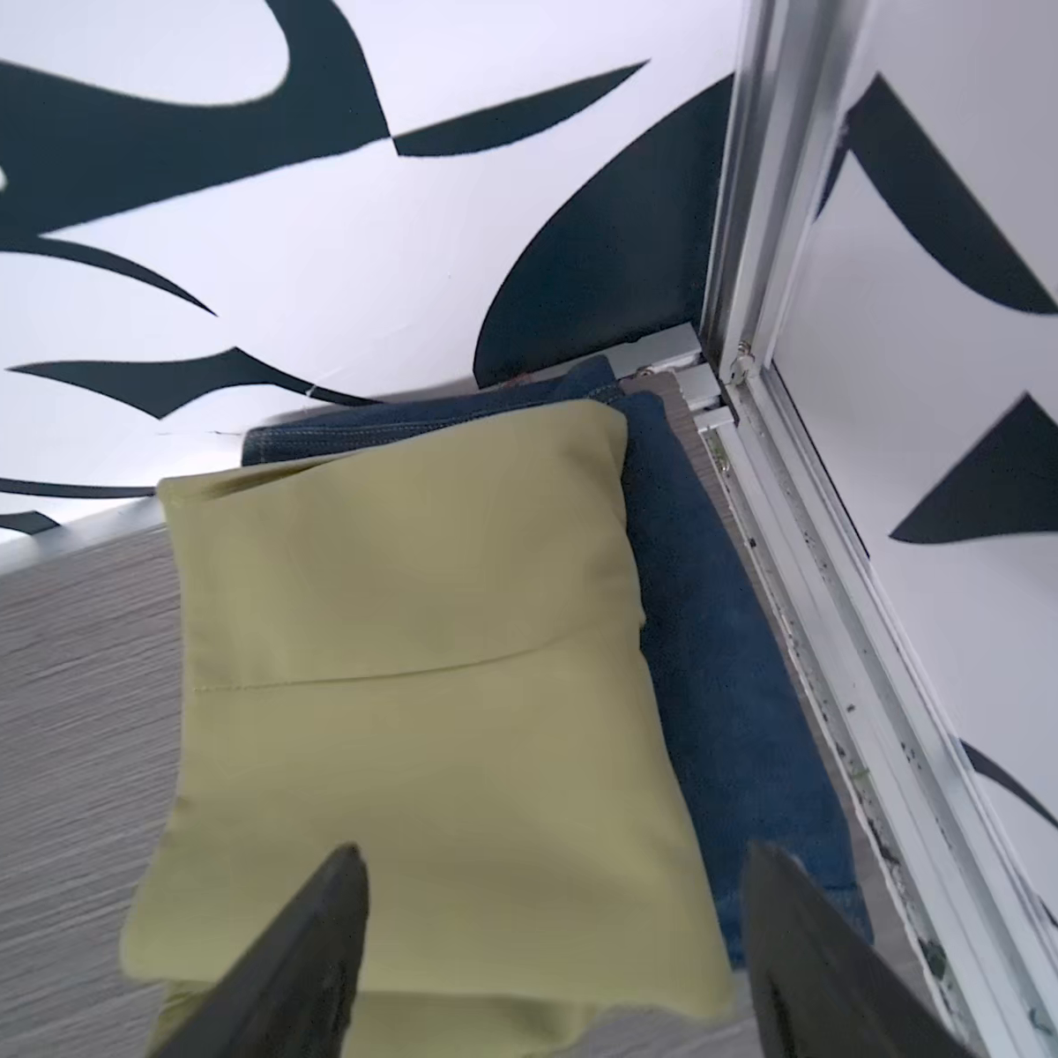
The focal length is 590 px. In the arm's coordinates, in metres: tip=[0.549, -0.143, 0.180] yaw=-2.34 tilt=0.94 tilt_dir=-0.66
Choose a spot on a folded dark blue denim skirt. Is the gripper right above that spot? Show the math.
Folded dark blue denim skirt: at (712, 659)
Where the gripper would land: (596, 861)
Gap right in the image: about 0.043 m
Gap up in the image: about 0.063 m
Image right, in the arm's axes = (cos(yaw), sin(yaw)) = (cos(-2.34), sin(-2.34)) = (-0.696, -0.718)
Image up, in the arm's axes = (-sin(yaw), cos(yaw)) = (0.718, -0.696)
Move = gap right * image right + gap up * image up = 0.043 * (-0.696, -0.718) + 0.063 * (0.718, -0.696) = (0.015, -0.075) m
New position = tip + move = (0.549, -0.143) + (0.015, -0.075) = (0.564, -0.218) m
Length of the move = sqrt(0.015^2 + (-0.075)^2) = 0.076 m
Lined up (within 0.02 m)? 0.076 >= 0.02, so no
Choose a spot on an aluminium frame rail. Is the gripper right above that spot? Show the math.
Aluminium frame rail: at (831, 641)
Where the gripper would land: (596, 861)
Gap right in the image: about 0.110 m
Gap up in the image: about 0.087 m
Image right, in the arm's axes = (cos(yaw), sin(yaw)) = (cos(-2.34), sin(-2.34)) = (-0.696, -0.718)
Image up, in the arm's axes = (-sin(yaw), cos(yaw)) = (0.718, -0.696)
Move = gap right * image right + gap up * image up = 0.110 * (-0.696, -0.718) + 0.087 * (0.718, -0.696) = (-0.014, -0.140) m
New position = tip + move = (0.549, -0.143) + (-0.014, -0.140) = (0.535, -0.283) m
Length of the move = sqrt((-0.014)^2 + (-0.140)^2) = 0.141 m
Lined up (within 0.02 m)? 0.141 >= 0.02, so no
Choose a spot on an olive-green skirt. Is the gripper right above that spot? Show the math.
Olive-green skirt: at (408, 659)
Where the gripper would land: (596, 861)
Gap right in the image: about -0.067 m
Gap up in the image: about 0.060 m
Image right, in the arm's axes = (cos(yaw), sin(yaw)) = (cos(-2.34), sin(-2.34)) = (-0.696, -0.718)
Image up, in the arm's axes = (-sin(yaw), cos(yaw)) = (0.718, -0.696)
Move = gap right * image right + gap up * image up = -0.067 * (-0.696, -0.718) + 0.060 * (0.718, -0.696) = (0.090, 0.006) m
New position = tip + move = (0.549, -0.143) + (0.090, 0.006) = (0.639, -0.137) m
Length of the move = sqrt(0.090^2 + 0.006^2) = 0.090 m
Lined up (within 0.02 m)? 0.090 >= 0.02, so no
